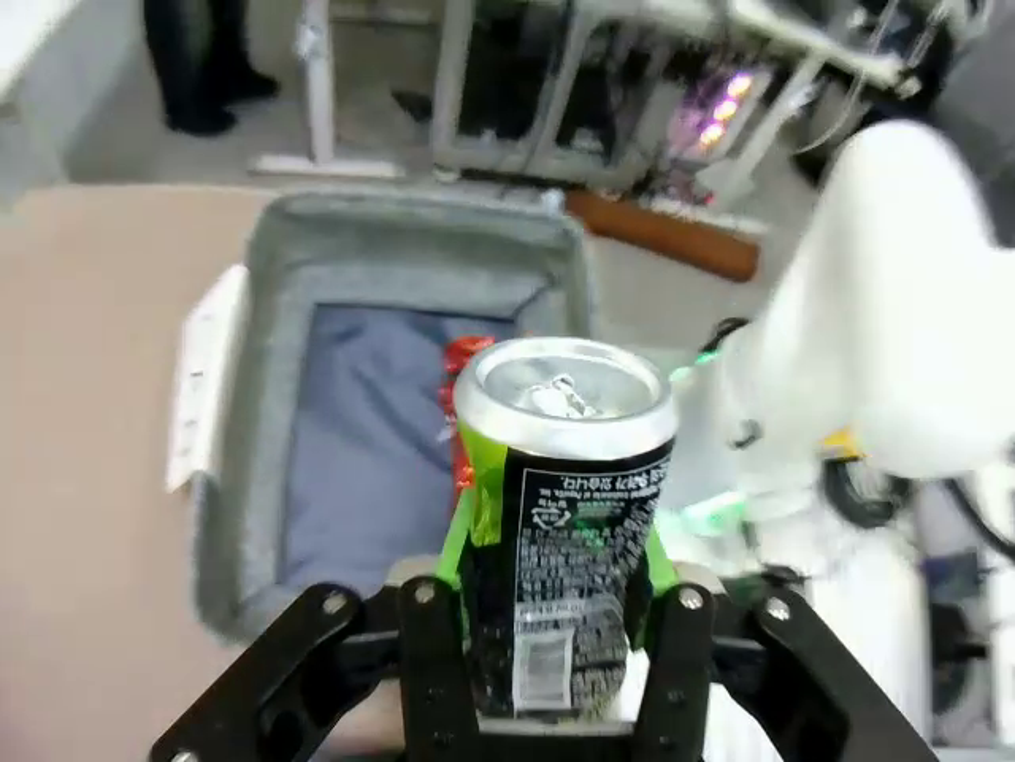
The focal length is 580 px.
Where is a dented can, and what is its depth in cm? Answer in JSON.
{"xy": [587, 440], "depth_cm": 10.3}
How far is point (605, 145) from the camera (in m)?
1.321
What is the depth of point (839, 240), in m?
0.249
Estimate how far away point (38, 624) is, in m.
0.278
